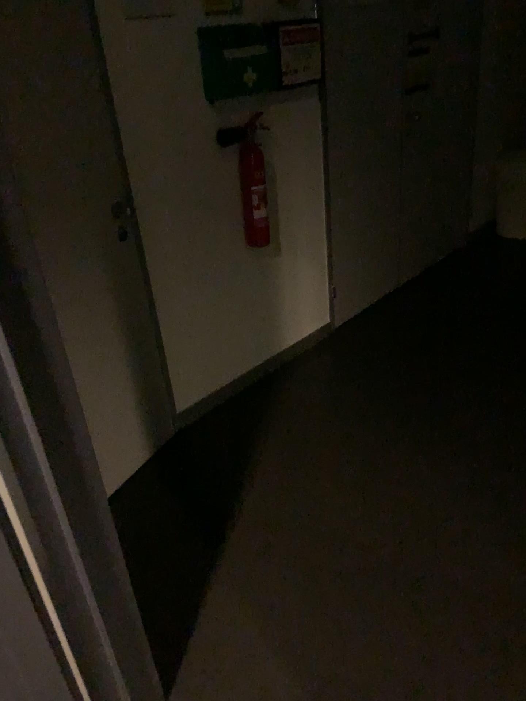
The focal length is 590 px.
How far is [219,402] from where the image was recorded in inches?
107

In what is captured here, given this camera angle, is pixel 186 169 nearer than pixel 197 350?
Yes

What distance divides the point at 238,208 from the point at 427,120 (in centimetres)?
162

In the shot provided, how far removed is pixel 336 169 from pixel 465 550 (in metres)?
1.90

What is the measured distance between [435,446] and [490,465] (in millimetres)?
214

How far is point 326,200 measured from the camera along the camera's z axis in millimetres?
2947

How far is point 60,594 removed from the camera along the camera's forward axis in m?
1.15

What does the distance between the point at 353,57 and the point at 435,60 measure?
0.84 meters

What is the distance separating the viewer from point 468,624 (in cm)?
163

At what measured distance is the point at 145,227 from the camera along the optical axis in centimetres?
217

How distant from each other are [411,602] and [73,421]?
1.18m

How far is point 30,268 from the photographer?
932 millimetres

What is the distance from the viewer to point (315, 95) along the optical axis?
2654mm

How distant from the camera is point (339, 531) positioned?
6.49 ft

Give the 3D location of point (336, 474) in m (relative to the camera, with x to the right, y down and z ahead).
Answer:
(0.29, 0.50, 2.24)

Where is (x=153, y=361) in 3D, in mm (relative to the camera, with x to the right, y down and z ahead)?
(-436, 75, 2361)

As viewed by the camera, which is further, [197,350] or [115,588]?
[197,350]

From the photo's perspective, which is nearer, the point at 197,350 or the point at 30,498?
the point at 30,498

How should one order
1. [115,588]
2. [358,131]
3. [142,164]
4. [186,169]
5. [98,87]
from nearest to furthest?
[115,588] < [98,87] < [142,164] < [186,169] < [358,131]

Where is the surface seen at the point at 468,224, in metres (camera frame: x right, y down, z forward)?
(1.55, -0.89, 4.39)

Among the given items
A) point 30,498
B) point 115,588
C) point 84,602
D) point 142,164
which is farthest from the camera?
point 142,164

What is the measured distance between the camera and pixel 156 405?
2.41m

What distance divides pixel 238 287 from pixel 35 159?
3.73 feet
